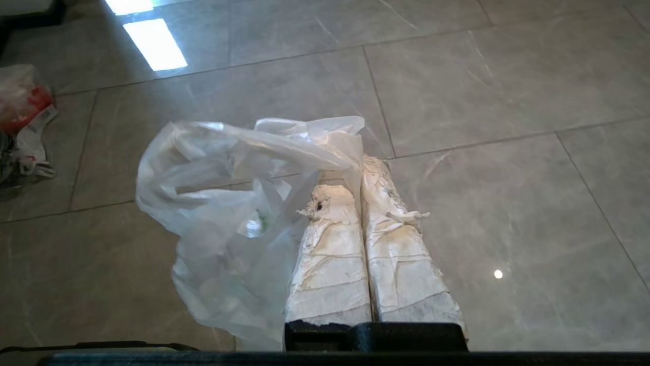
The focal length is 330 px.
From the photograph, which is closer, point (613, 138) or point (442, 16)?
point (613, 138)

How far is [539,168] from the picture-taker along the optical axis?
0.78m

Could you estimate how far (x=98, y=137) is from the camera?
0.91 metres

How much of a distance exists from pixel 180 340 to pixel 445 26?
111.2 centimetres

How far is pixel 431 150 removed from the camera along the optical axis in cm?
82.3

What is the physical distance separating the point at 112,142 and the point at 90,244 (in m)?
0.29

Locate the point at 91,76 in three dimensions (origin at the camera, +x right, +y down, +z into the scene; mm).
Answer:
(-734, -333, 1032)

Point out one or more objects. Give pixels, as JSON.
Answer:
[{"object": "trash bag", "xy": [227, 214]}]

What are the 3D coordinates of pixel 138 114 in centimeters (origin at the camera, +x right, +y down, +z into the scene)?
(-53.6, -19.7, 94.5)

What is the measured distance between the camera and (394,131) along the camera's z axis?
0.86 metres

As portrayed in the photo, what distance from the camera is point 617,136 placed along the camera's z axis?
80.9 cm

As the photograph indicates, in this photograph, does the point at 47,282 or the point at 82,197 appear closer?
the point at 47,282

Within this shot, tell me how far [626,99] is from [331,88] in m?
0.78

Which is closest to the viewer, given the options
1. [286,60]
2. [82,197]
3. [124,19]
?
[82,197]

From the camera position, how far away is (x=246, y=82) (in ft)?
3.20

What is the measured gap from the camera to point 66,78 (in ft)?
3.40

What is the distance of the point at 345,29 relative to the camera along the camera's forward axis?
3.467 ft

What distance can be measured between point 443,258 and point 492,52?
0.66 meters
